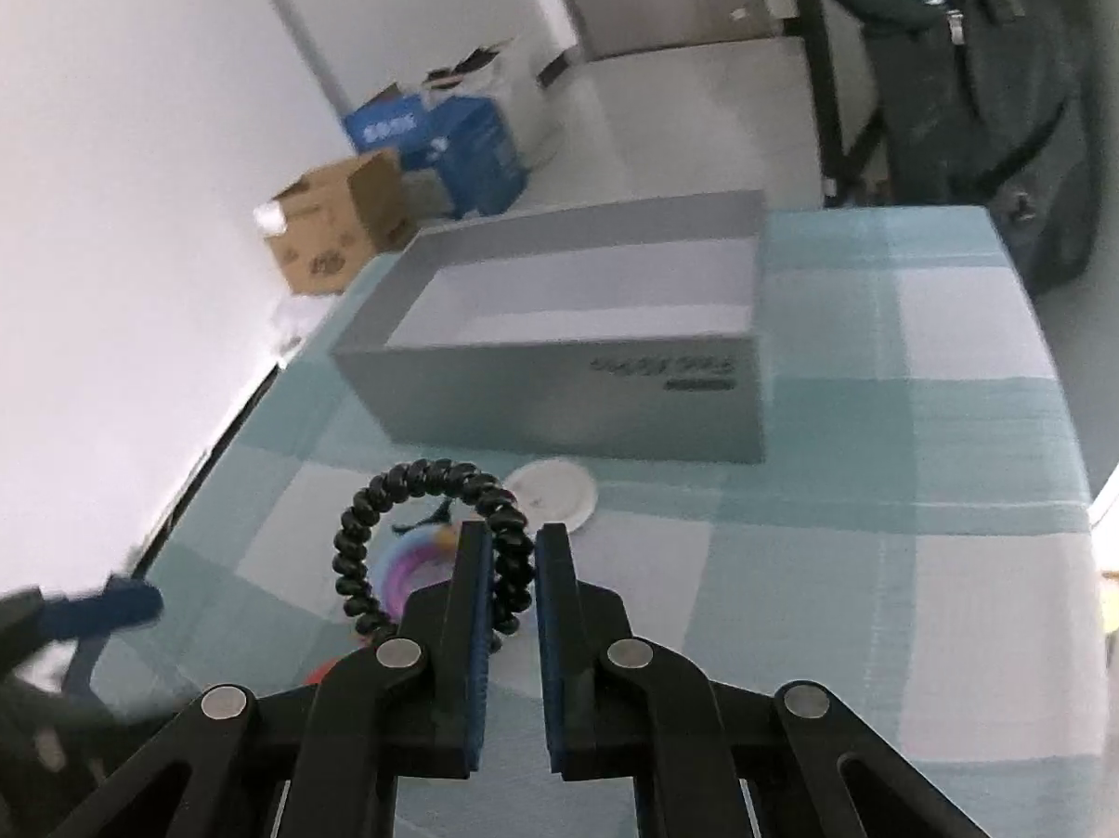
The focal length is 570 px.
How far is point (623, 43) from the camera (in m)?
2.141
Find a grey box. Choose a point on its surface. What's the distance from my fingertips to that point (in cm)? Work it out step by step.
Where the fingertips would meet: at (521, 548), depth: about 12.9 cm
Grey box: at (481, 356), depth: about 21.1 cm
Ahead = object depth - fingertip depth = 21.1 - 12.9 = 8.2 cm
Right of the fingertips: about -1.4 cm
Down from the fingertips: about -4.9 cm
Total distance = sqrt(ahead^2 + right^2 + down^2) = sqrt(8.2^2 + (-1.4)^2 + (-4.9)^2) = 9.7 cm
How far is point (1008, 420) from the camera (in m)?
0.159
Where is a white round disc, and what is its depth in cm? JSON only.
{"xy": [553, 491], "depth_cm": 22.6}
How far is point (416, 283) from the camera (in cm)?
30.3
